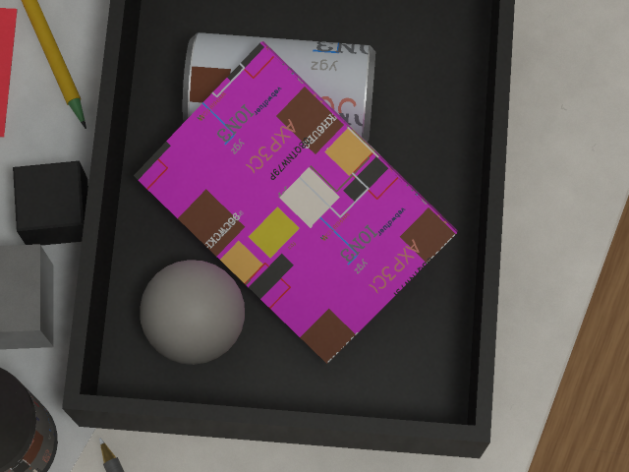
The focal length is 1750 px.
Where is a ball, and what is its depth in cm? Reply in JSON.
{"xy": [192, 312], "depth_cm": 108.2}
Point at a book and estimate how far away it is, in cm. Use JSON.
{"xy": [295, 203], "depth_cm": 111.4}
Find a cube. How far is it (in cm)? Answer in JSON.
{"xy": [50, 203], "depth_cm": 112.6}
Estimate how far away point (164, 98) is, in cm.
118.6
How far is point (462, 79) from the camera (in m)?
1.188
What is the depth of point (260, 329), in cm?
114.5
